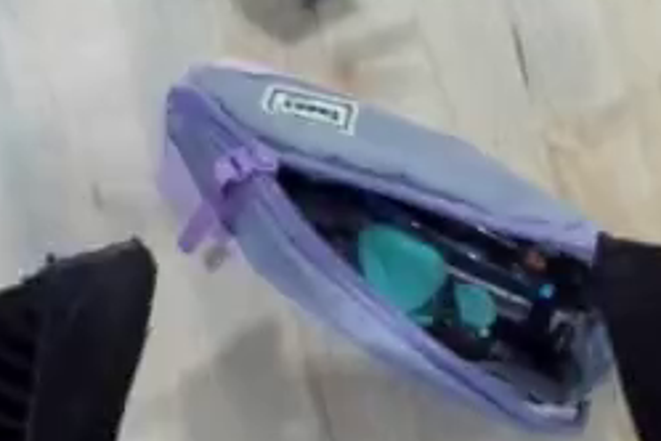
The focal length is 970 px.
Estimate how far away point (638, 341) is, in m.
0.157
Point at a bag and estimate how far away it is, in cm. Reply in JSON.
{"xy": [415, 245], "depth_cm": 42.4}
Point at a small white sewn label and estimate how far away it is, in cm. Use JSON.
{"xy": [290, 102], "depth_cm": 38.6}
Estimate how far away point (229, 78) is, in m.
0.396
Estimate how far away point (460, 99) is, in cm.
46.6
